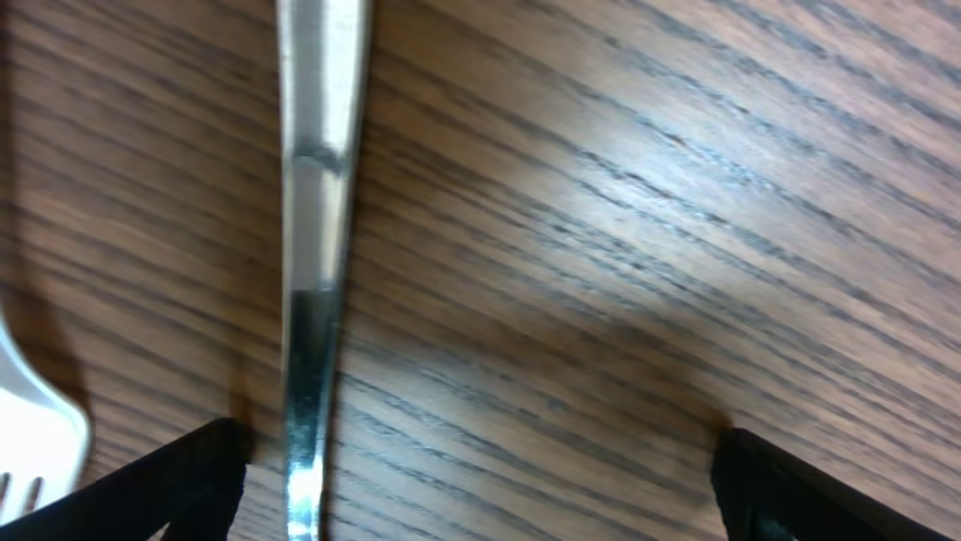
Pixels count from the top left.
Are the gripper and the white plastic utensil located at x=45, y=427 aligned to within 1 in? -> No.
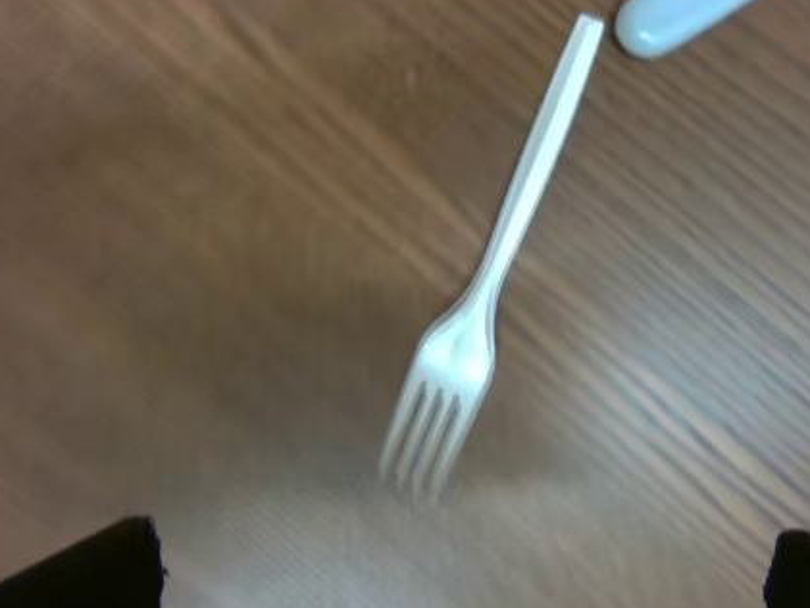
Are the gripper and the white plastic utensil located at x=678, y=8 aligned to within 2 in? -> No.
